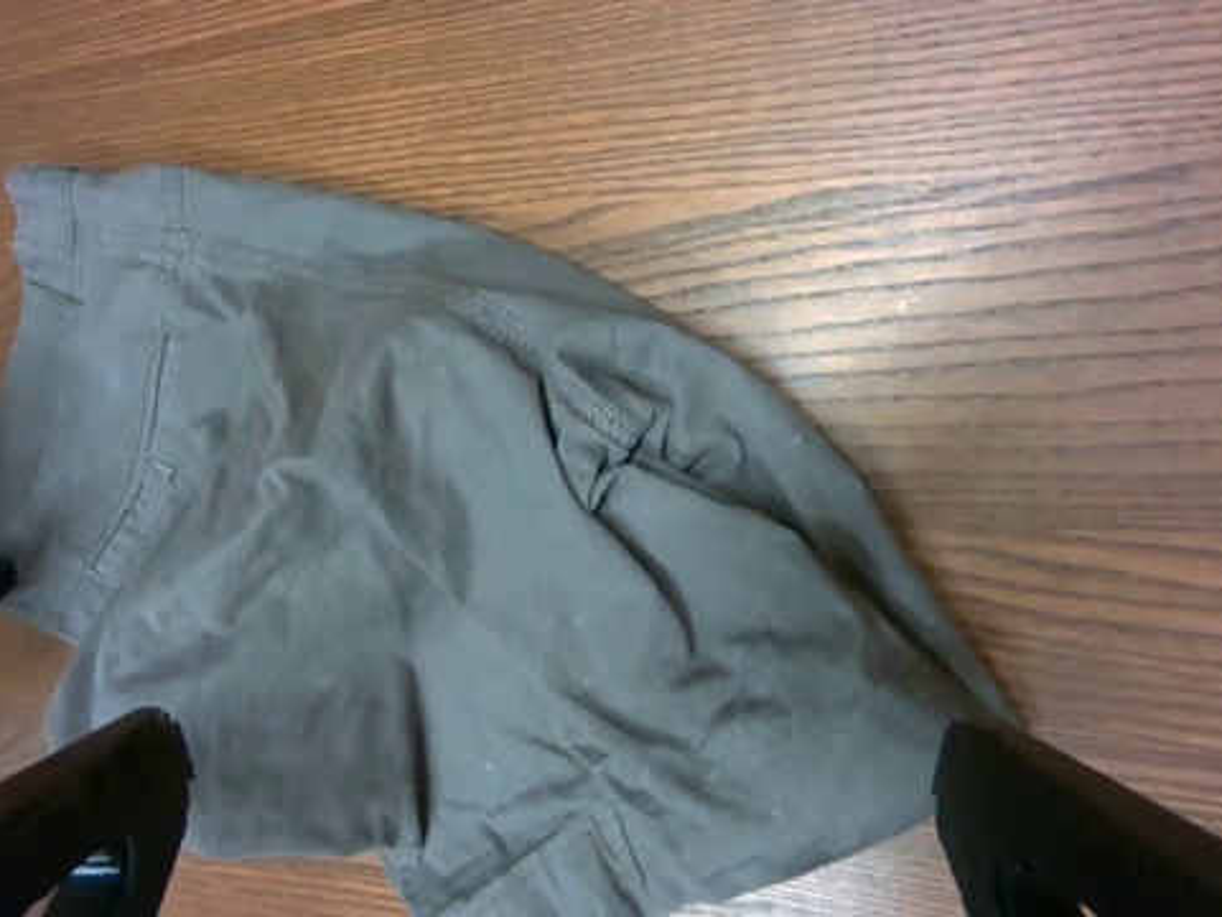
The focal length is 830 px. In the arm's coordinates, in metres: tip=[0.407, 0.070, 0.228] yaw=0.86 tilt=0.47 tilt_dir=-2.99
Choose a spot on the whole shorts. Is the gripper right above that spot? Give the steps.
Whole shorts: pixel (441, 561)
Going straight down, the gripper lands at: (780, 478)
Error right in the picture: about -0.136 m
Error up in the picture: about -0.043 m
Picture right, in the arm's axes = (cos(yaw), sin(yaw)) = (cos(0.86), sin(0.86)) = (0.652, 0.758)
Picture up, in the arm's axes = (-sin(yaw), cos(yaw)) = (-0.758, 0.652)
Move = error right * picture right + error up * picture up = -0.136 * (0.652, 0.758) + (-0.043) * (-0.758, 0.652) = (-0.056, -0.131) m
New position = tip + move = (0.407, 0.070) + (-0.056, -0.131) = (0.351, -0.061) m
Distance to move = sqrt((-0.056)^2 + (-0.131)^2) = 0.142 m
Lined up (within 0.02 m)? 0.142 >= 0.02, so no
